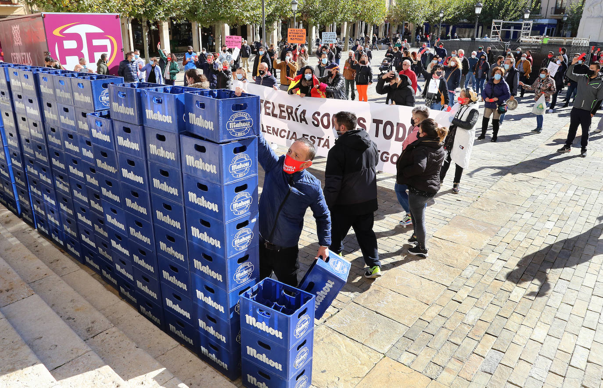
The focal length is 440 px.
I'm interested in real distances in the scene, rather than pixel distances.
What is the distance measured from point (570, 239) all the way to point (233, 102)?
6.07 metres

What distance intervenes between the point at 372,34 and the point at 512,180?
67.5 m

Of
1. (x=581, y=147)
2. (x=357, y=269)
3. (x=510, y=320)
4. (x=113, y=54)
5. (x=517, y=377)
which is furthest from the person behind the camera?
(x=113, y=54)

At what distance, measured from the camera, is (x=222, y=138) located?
3.18 metres

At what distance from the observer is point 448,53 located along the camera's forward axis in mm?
31734

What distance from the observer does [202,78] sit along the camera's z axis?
8.12m

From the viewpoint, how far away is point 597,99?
413 inches

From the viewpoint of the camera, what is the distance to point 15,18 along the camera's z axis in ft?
45.1

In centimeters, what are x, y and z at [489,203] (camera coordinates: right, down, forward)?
(346, 18, 812)

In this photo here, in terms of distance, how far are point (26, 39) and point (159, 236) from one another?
1253 cm

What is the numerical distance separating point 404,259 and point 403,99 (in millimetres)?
5360

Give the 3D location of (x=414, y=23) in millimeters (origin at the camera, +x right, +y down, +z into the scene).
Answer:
(15954, -24102, 62188)

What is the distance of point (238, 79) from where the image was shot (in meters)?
11.6

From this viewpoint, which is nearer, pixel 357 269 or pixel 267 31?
pixel 357 269

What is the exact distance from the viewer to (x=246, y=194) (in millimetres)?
3455

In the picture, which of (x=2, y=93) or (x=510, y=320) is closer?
(x=510, y=320)

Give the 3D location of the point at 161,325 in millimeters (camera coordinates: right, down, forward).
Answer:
(-1420, 1329, 4461)

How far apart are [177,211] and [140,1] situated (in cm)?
2413

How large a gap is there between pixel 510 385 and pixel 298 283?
230 centimetres

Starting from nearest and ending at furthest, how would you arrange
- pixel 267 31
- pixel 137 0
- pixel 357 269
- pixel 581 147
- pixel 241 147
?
pixel 241 147
pixel 357 269
pixel 581 147
pixel 137 0
pixel 267 31

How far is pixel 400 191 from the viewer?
6812mm

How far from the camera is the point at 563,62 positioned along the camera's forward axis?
19.0m
